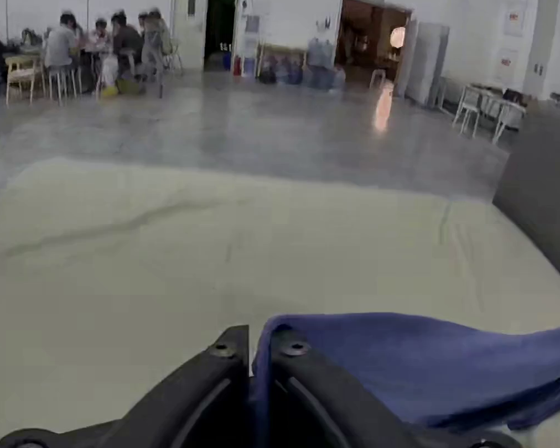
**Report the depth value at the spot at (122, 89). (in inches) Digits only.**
151.2

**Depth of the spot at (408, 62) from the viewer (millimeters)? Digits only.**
5902

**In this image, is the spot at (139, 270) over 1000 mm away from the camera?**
No

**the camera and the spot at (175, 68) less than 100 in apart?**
No

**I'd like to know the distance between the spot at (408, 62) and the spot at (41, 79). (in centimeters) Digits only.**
697.8

